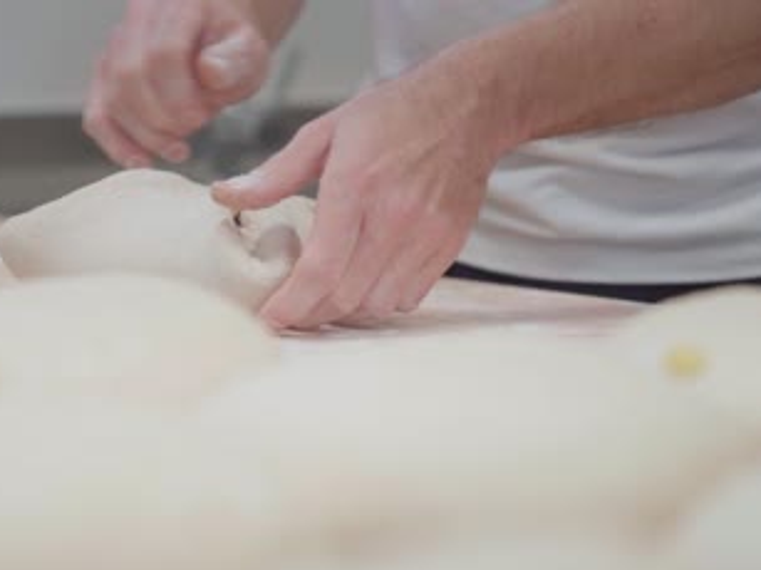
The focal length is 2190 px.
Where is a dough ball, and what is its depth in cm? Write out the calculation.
Position in the image: (474, 442)
Edges: (206, 432), (752, 447)
Apparent size = √((752 - 206)² + (447 - 432)²) = 546 px
Actual size ≈ 23.0 cm
Depth = focal length · actual size / apparent size = 2190 · 23.0 / 546 = 92.3 cm
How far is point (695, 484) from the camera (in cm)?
92.7
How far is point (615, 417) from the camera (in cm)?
93.1
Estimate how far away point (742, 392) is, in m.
0.985
